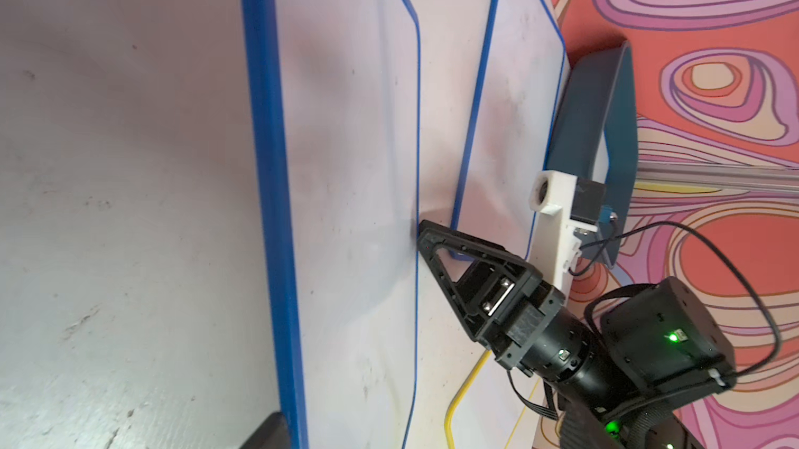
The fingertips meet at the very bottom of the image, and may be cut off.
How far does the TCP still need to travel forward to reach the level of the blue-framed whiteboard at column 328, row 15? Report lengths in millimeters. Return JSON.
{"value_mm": 176}
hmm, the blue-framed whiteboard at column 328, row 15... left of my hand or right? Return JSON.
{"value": "left"}
